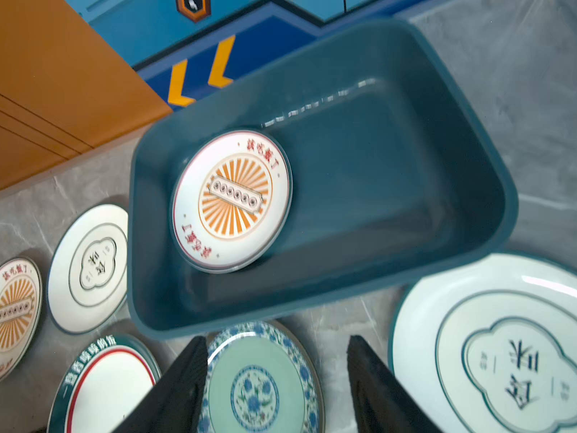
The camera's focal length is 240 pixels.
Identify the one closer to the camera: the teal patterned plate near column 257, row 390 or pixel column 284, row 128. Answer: teal patterned plate near column 257, row 390
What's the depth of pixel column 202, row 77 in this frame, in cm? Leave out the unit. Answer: 39.1
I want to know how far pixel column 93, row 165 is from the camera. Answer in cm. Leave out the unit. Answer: 43.6
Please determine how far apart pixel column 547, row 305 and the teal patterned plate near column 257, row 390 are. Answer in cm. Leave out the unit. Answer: 26.7
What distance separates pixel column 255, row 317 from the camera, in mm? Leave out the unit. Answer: 205
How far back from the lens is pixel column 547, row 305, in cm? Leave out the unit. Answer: 21.2
